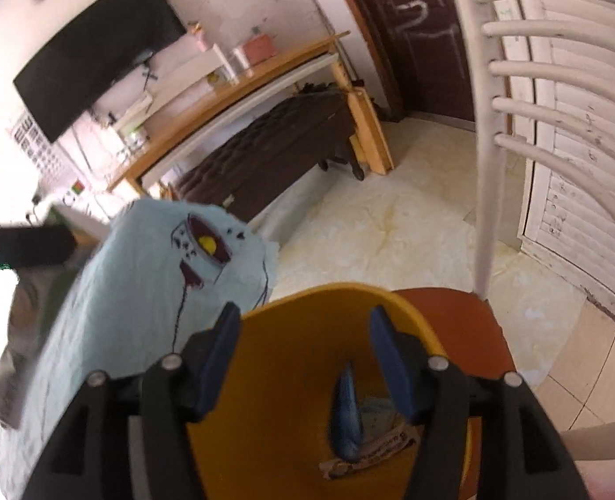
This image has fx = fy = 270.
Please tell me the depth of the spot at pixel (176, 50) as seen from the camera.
Approx. 1.07 meters.
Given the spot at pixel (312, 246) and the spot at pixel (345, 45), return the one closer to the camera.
The spot at pixel (312, 246).
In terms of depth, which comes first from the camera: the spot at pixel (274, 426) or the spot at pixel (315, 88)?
The spot at pixel (274, 426).
